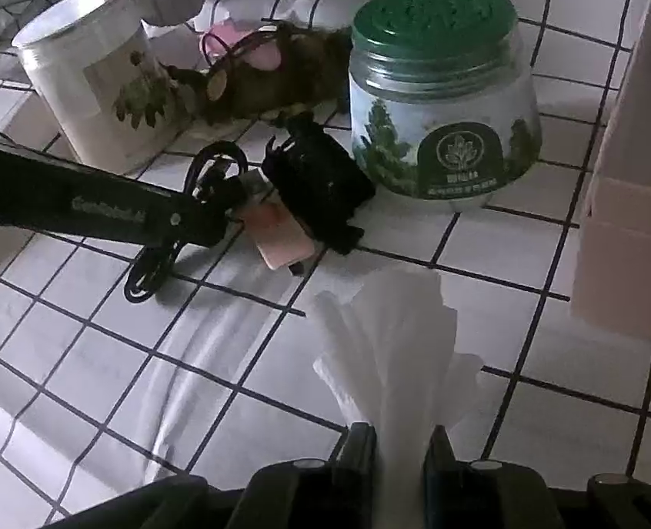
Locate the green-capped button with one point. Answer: Green-capped button not visible.
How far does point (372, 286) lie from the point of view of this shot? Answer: Around 5.9 inches.
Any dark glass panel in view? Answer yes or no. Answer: No.
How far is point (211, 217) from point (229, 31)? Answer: Around 7.4 inches.
